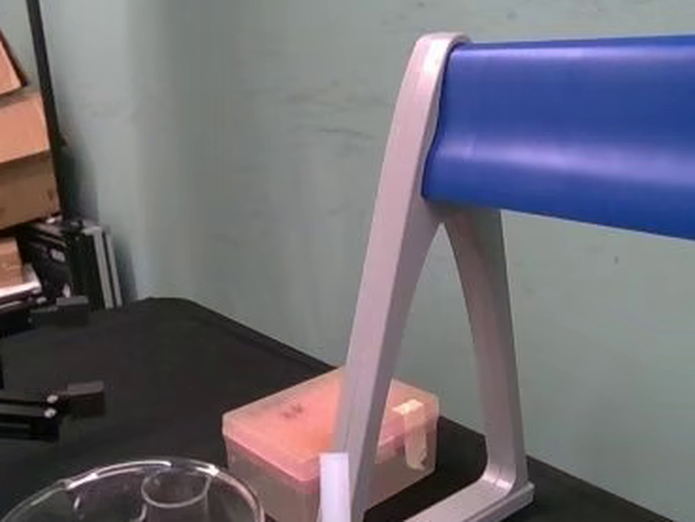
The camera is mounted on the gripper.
- Please compare point (32, 447) and point (562, 119) and say which is nearer to the camera.
A: point (32, 447)
B: point (562, 119)
- B
- Point (317, 302) — depth?
A: 45 inches
B: 21 inches
- A
- Which one is farther, camera-wise: point (51, 249) or point (690, 515)?
A: point (690, 515)
B: point (51, 249)
- B
